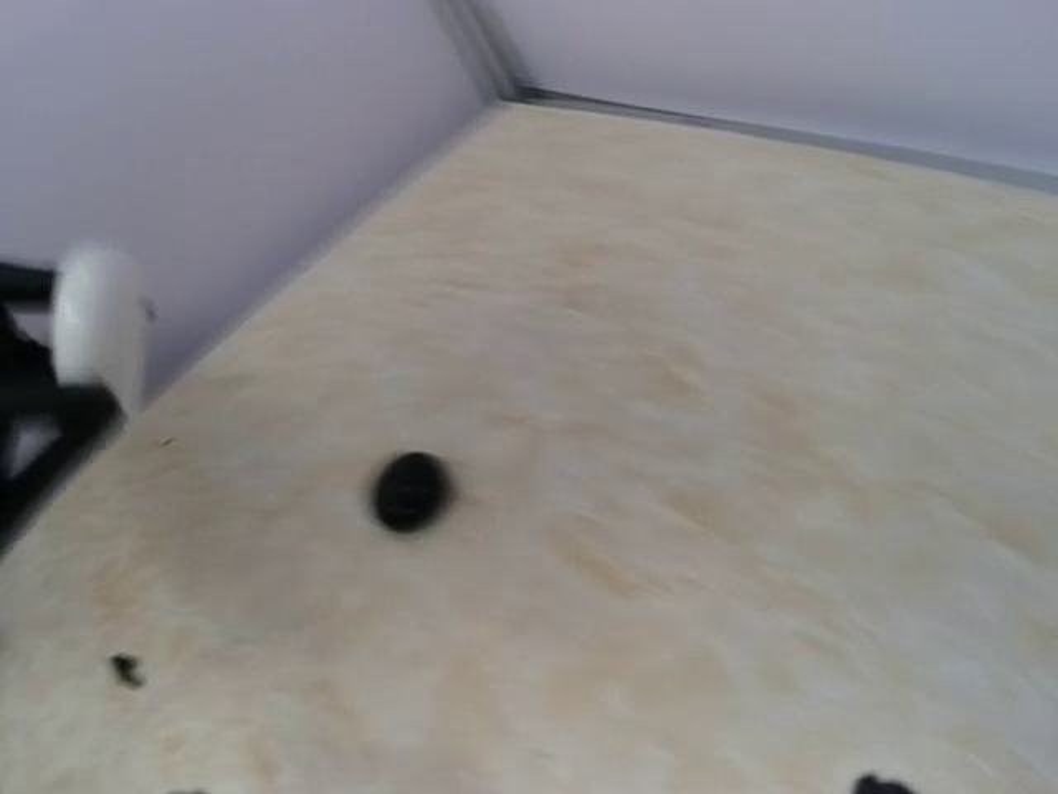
What width must the gripper clear to close on the black disc near x=414, y=488?
A. 103 millimeters
B. 22 millimeters
C. 47 millimeters
Answer: C. 47 millimeters
What is the depth value of the black disc near x=414, y=488?
A. 468 millimeters
B. 231 millimeters
Answer: A. 468 millimeters
